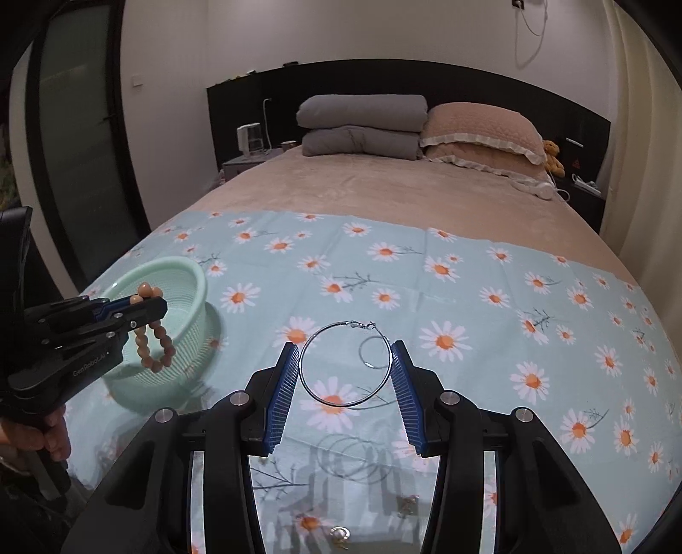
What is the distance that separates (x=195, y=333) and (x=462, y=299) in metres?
0.366

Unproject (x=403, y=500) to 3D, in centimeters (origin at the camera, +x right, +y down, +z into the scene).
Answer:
(5.6, 19.3, 16.9)

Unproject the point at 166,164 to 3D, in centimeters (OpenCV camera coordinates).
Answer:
(-128.8, -87.6, 147.1)

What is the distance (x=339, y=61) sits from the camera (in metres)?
1.226

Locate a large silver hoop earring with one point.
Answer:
(307, 383)

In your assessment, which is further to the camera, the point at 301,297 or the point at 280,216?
the point at 280,216

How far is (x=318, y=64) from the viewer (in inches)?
49.88

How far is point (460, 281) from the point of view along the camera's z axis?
15.60 inches

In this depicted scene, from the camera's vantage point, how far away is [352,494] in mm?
177

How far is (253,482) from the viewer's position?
0.183 metres

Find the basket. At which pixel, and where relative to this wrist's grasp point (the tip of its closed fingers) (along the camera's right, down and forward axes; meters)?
[187, 272], offset (-0.220, -0.052, 0.200)

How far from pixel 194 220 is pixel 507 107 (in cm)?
172.9

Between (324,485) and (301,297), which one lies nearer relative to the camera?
(324,485)

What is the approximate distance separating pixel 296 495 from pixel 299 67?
6.601 feet

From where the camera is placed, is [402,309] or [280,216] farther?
[280,216]

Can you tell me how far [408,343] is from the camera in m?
0.308

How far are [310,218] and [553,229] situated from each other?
69.6cm

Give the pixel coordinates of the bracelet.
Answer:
[154, 341]

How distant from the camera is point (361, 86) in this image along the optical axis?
1.294 metres

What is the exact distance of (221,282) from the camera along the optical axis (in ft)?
1.367
